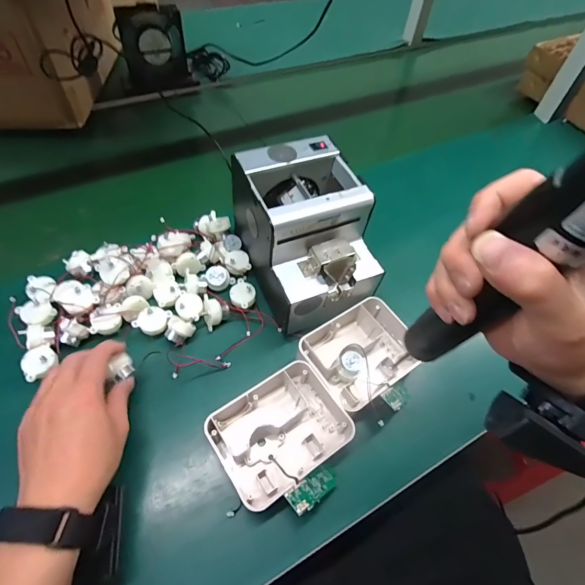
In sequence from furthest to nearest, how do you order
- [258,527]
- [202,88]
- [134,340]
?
[202,88] > [134,340] > [258,527]

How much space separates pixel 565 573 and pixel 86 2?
1.704 m

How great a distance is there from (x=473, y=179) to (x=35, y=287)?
1.056 m

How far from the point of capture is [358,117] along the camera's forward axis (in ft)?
3.847

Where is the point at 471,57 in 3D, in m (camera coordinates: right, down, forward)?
(0.476, -0.627, 0.979)

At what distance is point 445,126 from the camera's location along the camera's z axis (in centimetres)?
105.0

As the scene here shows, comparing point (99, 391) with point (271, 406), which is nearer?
point (99, 391)

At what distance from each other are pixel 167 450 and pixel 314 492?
0.158m

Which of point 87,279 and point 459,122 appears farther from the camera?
point 459,122

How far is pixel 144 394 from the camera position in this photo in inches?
15.63

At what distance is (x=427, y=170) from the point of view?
3.739ft

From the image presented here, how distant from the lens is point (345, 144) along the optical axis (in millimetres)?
1221

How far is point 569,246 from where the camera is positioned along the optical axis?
157mm

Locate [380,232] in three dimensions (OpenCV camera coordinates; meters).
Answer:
(0.314, -0.214, 1.305)

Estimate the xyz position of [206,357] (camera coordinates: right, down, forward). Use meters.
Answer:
(-0.104, 0.078, 0.437)

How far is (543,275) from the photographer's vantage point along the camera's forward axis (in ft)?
0.526

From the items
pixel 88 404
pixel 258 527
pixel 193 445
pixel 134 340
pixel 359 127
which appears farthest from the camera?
pixel 359 127

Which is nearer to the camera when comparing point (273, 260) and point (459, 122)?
point (273, 260)

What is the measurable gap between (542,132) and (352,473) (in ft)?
2.842

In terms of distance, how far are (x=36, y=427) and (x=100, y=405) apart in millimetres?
46

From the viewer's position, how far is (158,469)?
365 mm

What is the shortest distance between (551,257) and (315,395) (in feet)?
0.965

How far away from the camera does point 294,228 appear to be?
1.249 feet
